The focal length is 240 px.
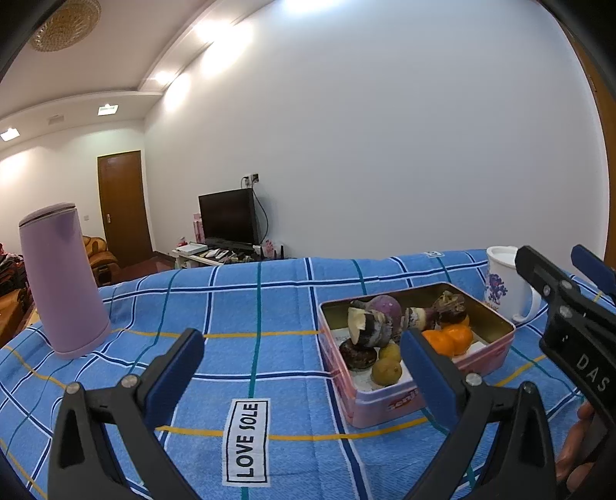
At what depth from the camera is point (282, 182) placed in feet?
5.322

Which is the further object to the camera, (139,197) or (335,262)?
(139,197)

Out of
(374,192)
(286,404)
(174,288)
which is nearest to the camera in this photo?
(286,404)

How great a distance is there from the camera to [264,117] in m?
1.544

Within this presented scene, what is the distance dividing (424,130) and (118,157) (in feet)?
14.842

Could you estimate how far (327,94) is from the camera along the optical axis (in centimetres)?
120.2

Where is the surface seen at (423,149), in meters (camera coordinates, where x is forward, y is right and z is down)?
(0.996, 0.630, -0.589)

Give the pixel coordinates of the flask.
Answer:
(61,284)

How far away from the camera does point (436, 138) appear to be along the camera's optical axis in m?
0.933

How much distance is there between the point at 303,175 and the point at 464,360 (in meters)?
1.509

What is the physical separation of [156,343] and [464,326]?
1.307 ft

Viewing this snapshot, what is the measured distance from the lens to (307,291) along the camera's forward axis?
1.131 ft

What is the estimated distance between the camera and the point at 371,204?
1.278 meters

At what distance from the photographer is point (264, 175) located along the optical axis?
5.597 feet

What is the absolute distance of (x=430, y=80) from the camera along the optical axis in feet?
2.678

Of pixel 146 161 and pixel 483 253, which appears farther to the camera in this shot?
pixel 146 161

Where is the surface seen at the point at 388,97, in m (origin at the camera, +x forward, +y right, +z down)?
(0.998, 0.480, -0.916)

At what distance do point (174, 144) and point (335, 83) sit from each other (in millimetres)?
2352
